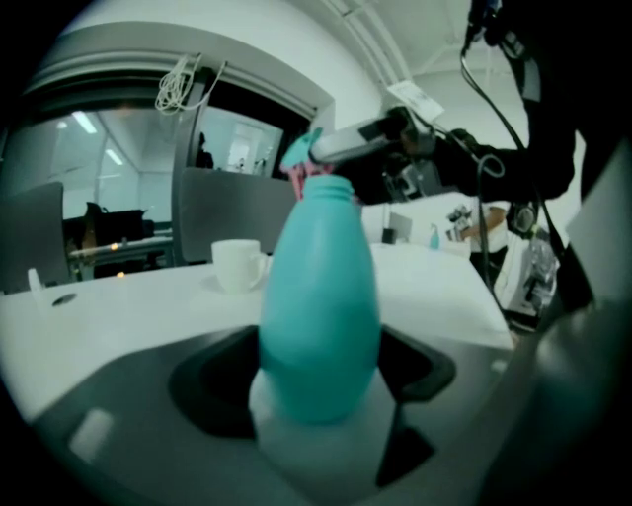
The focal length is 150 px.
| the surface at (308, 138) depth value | 14.1 cm |
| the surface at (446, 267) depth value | 44.8 cm |
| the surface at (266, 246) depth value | 45.7 cm |
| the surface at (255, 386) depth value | 9.0 cm |
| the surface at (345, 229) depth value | 6.8 cm |
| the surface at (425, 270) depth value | 40.9 cm |
